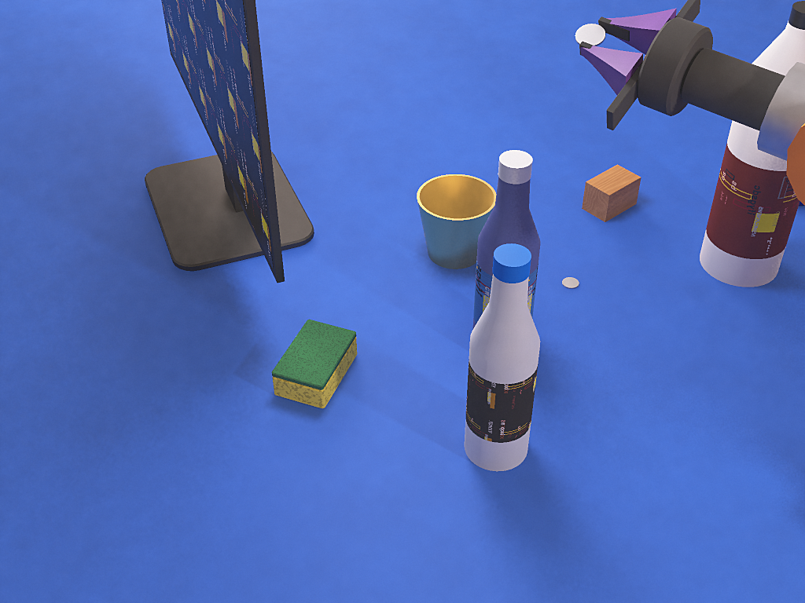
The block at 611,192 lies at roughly 119.7cm from the camera.
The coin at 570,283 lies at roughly 113.1cm from the camera.
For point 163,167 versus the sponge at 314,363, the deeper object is point 163,167.
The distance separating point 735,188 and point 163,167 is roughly 70.2cm.
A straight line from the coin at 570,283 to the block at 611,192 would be 14.1cm long.
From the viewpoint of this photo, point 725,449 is 94.8cm away.
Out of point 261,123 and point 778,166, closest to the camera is point 261,123.
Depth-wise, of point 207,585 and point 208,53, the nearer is point 207,585.
